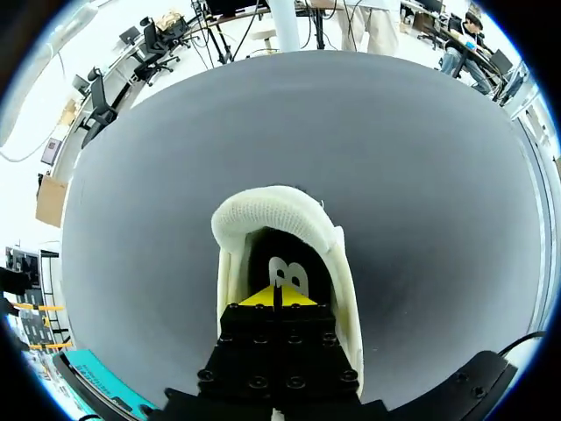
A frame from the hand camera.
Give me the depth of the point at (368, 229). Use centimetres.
Approximately 16.4 centimetres.
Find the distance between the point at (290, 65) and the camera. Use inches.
Approximately 9.4 inches.
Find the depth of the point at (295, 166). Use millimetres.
Approximately 191 millimetres.
